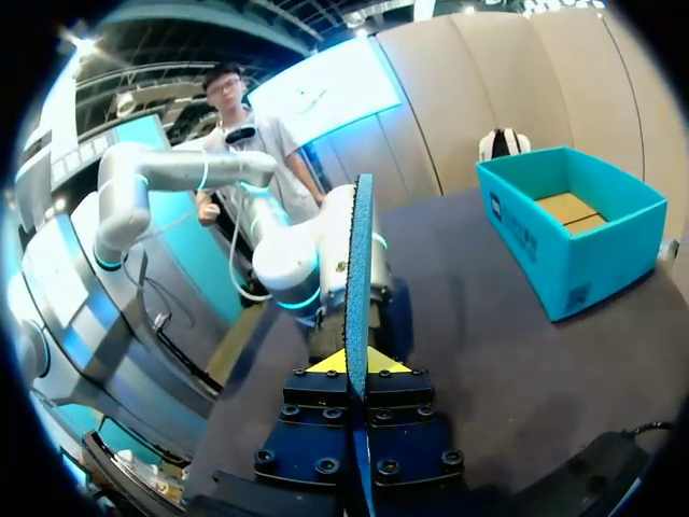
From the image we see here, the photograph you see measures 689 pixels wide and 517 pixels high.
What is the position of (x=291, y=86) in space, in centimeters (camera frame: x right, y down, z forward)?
(-50.8, -132.7, 124.7)

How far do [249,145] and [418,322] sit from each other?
1026 millimetres

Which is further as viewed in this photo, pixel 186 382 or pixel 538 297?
pixel 186 382

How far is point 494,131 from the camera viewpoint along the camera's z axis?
3.916 feet

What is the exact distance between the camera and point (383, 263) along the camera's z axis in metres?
0.29

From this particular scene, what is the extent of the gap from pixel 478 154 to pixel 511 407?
1.86m

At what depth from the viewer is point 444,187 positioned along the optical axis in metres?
1.77

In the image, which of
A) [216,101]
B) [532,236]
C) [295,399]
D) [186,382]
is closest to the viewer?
[295,399]

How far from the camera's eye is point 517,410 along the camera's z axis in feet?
0.57

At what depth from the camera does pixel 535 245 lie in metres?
0.26

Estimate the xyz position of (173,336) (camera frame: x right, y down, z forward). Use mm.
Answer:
(-1803, 696, 1574)

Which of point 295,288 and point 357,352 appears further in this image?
point 295,288

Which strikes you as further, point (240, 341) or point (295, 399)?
point (240, 341)

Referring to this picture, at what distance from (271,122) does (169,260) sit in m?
1.81

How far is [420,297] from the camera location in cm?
40.1

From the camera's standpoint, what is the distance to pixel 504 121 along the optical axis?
4.060 ft

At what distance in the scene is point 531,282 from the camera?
0.977ft

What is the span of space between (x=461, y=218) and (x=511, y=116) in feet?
4.98

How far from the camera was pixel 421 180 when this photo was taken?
5.811 ft

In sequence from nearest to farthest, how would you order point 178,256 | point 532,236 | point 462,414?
point 462,414 → point 532,236 → point 178,256

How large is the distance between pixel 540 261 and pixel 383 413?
0.31m

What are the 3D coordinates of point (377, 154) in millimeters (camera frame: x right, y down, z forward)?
(148, -909, 1711)

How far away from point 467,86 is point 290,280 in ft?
6.08
